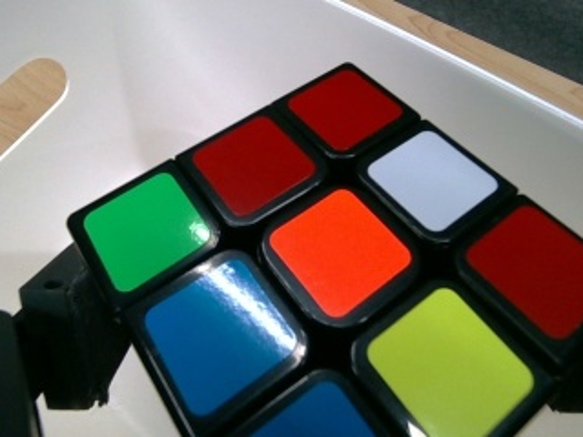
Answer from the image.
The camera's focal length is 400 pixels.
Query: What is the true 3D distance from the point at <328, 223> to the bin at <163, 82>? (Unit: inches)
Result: I get 6.9 in.
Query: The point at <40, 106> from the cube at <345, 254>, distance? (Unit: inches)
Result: 12.2 in
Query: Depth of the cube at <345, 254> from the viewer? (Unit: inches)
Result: Looks like 2.7 in.
